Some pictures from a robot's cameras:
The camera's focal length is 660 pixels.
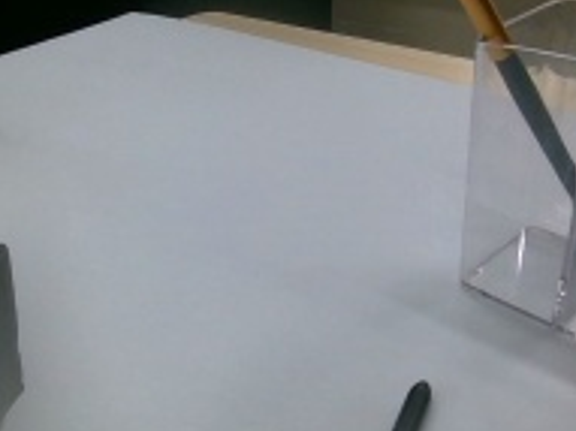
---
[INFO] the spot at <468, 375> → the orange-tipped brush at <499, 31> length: 0.114 m
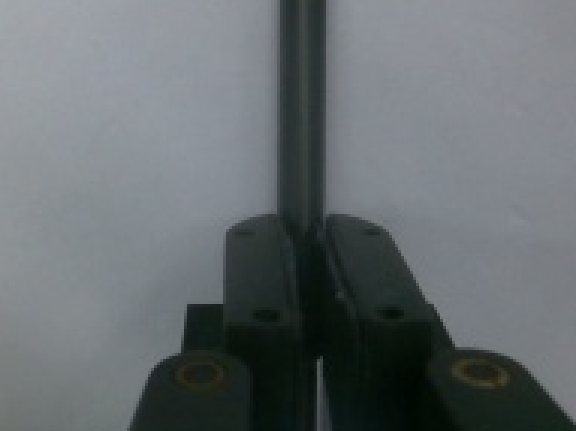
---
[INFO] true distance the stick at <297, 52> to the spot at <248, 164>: 0.020 m
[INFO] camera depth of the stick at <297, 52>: 0.107 m
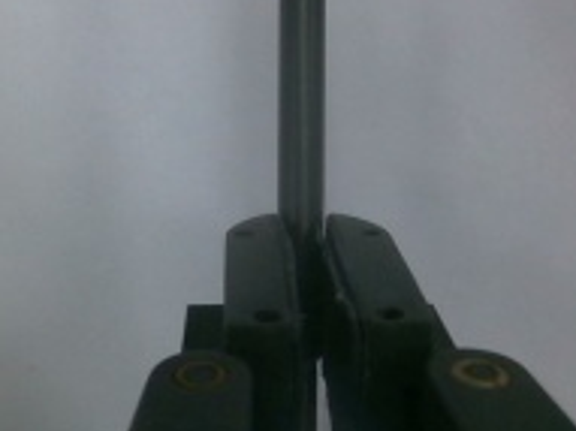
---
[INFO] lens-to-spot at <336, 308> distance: 0.080 m
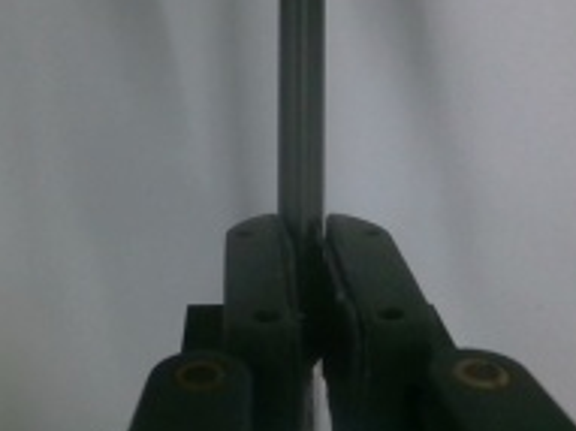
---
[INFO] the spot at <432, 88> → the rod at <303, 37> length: 0.077 m
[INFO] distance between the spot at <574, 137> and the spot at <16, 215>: 0.137 m
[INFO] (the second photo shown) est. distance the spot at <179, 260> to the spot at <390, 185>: 0.037 m
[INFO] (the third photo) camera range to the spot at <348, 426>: 0.077 m
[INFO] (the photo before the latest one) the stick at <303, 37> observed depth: 0.092 m
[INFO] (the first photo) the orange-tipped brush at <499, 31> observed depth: 0.216 m
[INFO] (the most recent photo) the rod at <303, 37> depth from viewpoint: 0.093 m
